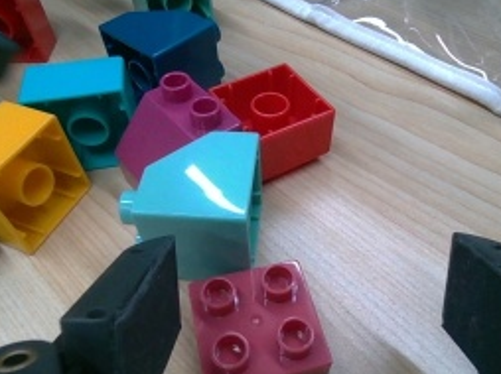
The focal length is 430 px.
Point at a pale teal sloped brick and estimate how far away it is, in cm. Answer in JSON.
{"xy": [200, 203], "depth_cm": 10.7}
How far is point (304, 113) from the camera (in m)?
0.150
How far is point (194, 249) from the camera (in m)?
0.107
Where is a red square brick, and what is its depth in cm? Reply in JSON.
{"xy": [279, 115], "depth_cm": 14.0}
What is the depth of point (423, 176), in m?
0.155
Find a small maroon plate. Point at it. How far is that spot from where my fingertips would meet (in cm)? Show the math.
Where the fingertips would meet: at (311, 257), depth ≈ 11.2 cm
Small maroon plate: at (259, 329), depth ≈ 11.0 cm
Forward = object depth - fingertip depth = 11.0 - 11.2 = -0.2 cm
Right of the fingertips ≈ -1.3 cm
Down from the fingertips ≈ 1.8 cm
Distance = sqrt(forward^2 + right^2 + down^2) = sqrt((-0.2)^2 + (-1.3)^2 + 1.8^2) = 2.2 cm
